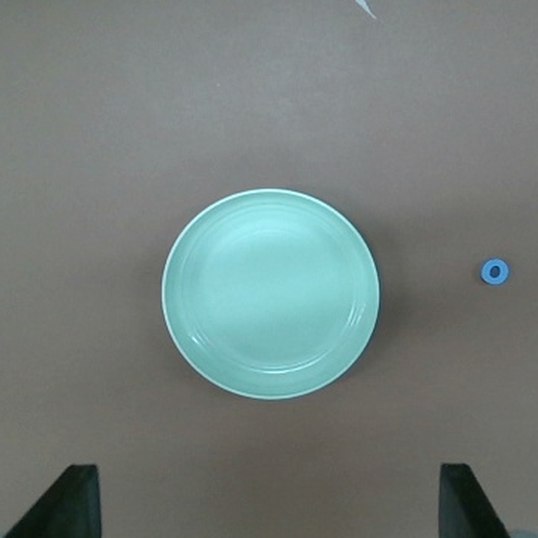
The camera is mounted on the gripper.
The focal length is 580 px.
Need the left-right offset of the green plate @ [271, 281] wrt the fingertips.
Best guess: 2.5 cm left.
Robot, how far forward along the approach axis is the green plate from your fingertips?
Something like 38.1 cm.
